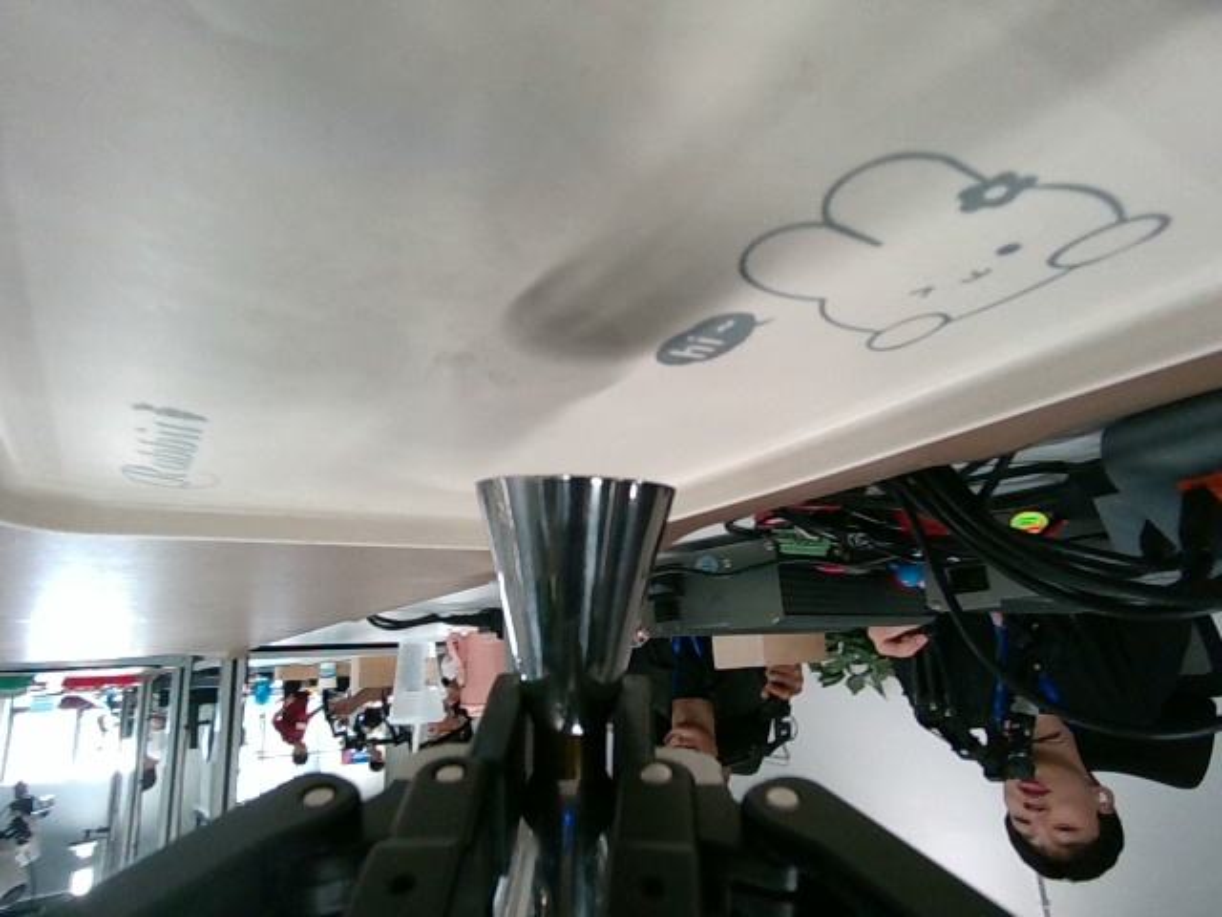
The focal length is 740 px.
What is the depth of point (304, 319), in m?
0.14
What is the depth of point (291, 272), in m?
0.12
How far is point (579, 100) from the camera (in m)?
0.09
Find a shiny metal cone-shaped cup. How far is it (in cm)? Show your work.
Location: (575, 539)
Edge pixels: (575, 478), (575, 734)
Size in pixels = 734 - 478 = 256 px
True size ≈ 4.9 cm
Depth = focal length × true size / size in pixels = 740 × 4.9 / 256 = 14.2 cm
